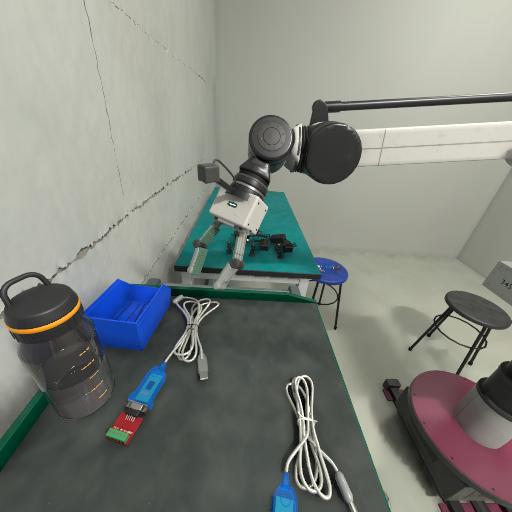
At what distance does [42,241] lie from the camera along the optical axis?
35.0cm

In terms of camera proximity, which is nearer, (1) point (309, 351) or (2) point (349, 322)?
(1) point (309, 351)

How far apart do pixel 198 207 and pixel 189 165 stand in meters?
0.34

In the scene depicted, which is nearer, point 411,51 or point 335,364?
point 335,364

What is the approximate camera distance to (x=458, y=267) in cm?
261.9

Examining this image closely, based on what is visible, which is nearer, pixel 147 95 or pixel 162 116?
pixel 147 95

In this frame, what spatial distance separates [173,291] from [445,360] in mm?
1827

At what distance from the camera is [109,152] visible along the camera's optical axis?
0.51 meters

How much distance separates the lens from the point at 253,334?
0.46 metres

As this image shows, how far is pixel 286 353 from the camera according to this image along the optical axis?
1.407ft

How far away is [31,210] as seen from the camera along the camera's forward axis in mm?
329

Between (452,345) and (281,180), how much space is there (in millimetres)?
1898

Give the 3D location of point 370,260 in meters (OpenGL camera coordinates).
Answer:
(1.276, -0.050, -2.583)

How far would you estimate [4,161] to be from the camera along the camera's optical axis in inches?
11.34

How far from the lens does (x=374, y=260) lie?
2.59 m

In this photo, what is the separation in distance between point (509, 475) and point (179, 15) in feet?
6.79

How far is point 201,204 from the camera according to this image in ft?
5.29

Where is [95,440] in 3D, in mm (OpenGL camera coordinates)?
(-204, -234, -294)

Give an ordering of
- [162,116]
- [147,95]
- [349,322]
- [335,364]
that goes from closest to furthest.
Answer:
[335,364], [147,95], [162,116], [349,322]

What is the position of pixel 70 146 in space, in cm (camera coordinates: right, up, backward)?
(-31.5, 18.6, -39.3)

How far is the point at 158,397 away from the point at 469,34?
9.729 ft

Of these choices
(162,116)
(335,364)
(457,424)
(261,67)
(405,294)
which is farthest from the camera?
(405,294)

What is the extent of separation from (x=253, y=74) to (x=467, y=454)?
2.54 meters
